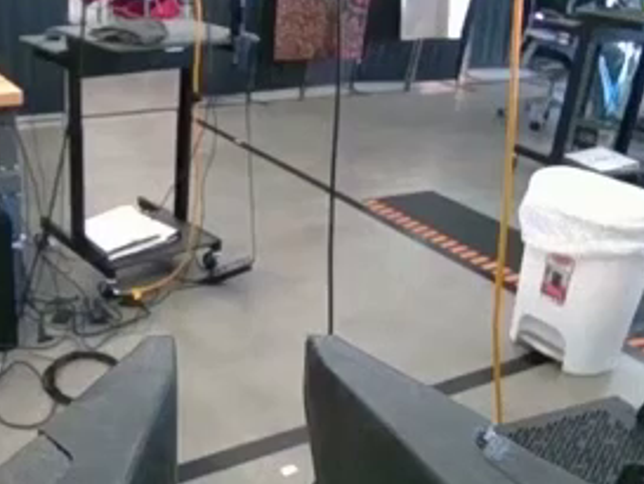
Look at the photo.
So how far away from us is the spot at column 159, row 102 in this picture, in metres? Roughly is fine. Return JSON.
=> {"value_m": 5.1}
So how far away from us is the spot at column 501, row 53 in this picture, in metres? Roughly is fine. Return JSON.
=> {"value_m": 6.4}
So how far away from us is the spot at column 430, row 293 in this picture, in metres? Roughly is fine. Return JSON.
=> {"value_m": 3.2}
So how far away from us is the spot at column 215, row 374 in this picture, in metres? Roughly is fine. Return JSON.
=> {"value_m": 2.5}
